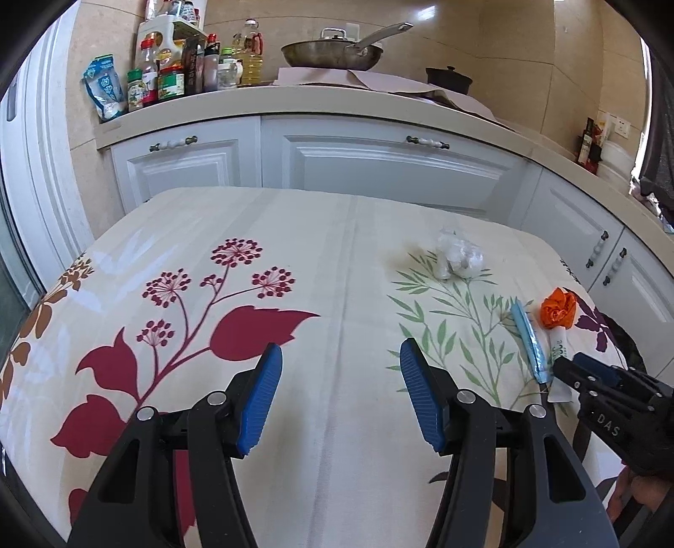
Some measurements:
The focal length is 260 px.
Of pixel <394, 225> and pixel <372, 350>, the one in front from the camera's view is pixel <372, 350>.
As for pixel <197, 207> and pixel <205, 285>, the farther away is pixel <197, 207>.
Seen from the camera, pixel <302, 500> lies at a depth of 0.10 m.
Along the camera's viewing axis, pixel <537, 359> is 0.17 m out.
